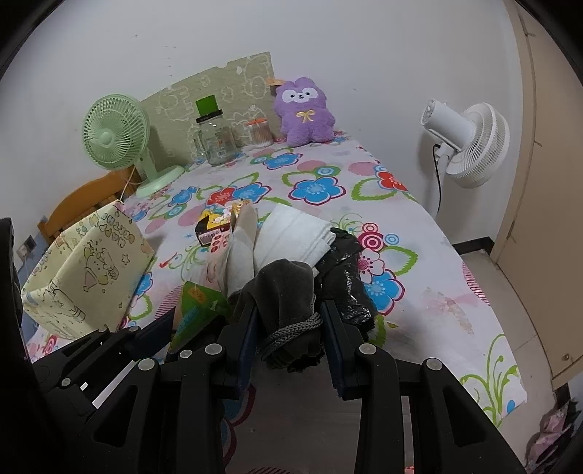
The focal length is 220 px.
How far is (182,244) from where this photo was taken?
0.284m

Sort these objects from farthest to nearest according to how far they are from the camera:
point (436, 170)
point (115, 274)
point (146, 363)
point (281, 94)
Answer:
point (436, 170) → point (281, 94) → point (115, 274) → point (146, 363)

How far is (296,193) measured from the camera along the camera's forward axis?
1.038 ft

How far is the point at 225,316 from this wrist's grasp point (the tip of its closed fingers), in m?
0.047

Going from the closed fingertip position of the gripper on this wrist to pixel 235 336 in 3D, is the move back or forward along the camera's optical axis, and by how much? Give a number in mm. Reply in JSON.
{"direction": "back", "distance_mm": 43}

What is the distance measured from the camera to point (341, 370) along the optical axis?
0.230ft

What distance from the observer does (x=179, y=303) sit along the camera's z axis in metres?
0.134

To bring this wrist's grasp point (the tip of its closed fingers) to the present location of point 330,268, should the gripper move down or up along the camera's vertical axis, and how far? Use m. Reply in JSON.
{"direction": "up", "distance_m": 0.024}

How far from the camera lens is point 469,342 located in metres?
0.112

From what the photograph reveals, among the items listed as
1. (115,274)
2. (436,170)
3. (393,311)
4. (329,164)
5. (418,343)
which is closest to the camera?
(418,343)

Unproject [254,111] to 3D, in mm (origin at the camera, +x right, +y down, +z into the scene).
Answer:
(-104, -411, 571)

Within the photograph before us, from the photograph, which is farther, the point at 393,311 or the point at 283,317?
the point at 393,311

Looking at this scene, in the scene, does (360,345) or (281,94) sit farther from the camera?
(281,94)

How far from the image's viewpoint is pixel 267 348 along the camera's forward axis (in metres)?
0.100

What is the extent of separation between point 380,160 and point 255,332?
0.738m

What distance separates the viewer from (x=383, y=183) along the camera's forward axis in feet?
0.960

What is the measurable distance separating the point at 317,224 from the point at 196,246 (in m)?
0.175

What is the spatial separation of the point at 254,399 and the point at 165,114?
0.770 metres

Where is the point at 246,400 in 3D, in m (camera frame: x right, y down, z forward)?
(-0.029, 0.100, 0.123)

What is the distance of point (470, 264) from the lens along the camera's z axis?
3.043ft

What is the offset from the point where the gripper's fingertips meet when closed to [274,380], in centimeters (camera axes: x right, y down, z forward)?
(-1.1, 5.1, 0.3)

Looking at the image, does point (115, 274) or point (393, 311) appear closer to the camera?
point (393, 311)

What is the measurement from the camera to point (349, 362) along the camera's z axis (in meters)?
0.072

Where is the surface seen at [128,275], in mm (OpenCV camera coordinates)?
(-191, 31, 215)

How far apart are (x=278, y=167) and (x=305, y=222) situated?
0.282 m

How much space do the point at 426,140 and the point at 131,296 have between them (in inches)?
35.10

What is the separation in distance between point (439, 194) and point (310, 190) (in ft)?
1.751
